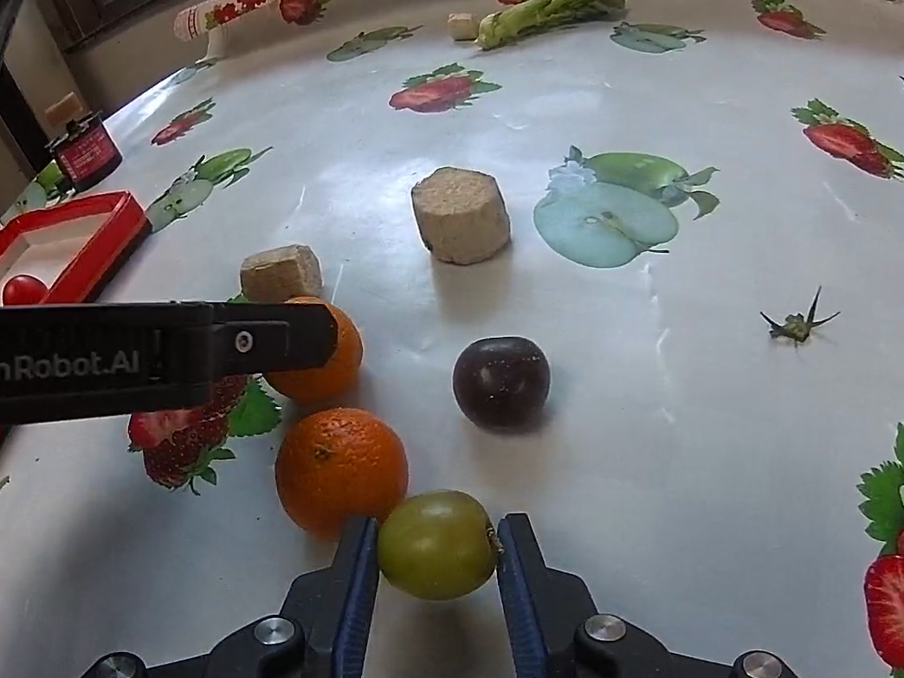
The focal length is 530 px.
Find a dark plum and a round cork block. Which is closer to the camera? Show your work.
Dark plum: at (501, 383), depth ≈ 14.4 cm
Round cork block: at (461, 214), depth ≈ 18.3 cm
Comparison: 14.4 < 18.3
Closer: dark plum
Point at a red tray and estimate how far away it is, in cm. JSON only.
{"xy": [73, 237], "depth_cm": 32.4}
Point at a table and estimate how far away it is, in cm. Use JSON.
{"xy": [680, 402], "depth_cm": 15.0}
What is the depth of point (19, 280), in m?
0.242
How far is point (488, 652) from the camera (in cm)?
12.1
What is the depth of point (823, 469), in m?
0.125
